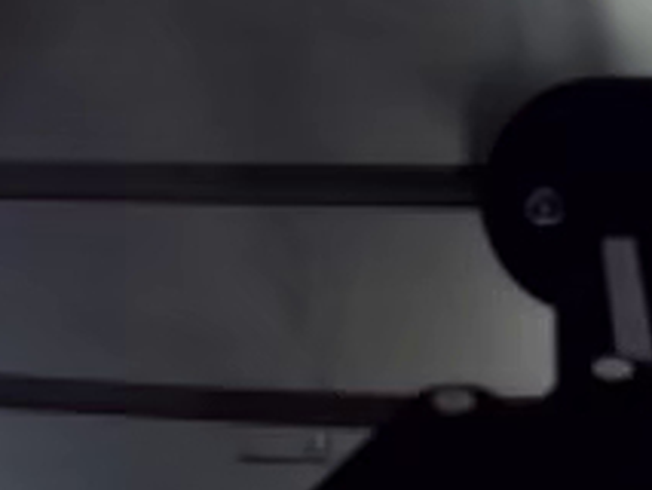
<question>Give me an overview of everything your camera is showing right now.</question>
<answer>The view is dim and blurry, with a grey surface crossed by two dark, roughly horizontal bands. A large black shape with a rounded upper part fills the right side and the lower right corner, and it has a few small pale spots and a pale strip on it. Near the bottom there is also a thin dark line against the grey.</answer>
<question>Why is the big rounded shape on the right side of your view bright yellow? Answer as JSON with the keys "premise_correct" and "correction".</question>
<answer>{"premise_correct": false, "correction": "The big rounded shape on the right is black, not bright yellow."}</answer>
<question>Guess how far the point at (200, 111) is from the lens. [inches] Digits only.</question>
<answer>9.0</answer>
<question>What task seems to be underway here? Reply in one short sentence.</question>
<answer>The task isn't clear from this dim, blurry view.</answer>
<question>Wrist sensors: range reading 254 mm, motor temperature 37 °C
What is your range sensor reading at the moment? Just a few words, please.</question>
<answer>It reads 254 mm.</answer>
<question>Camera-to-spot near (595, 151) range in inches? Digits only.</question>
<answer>8.1</answer>
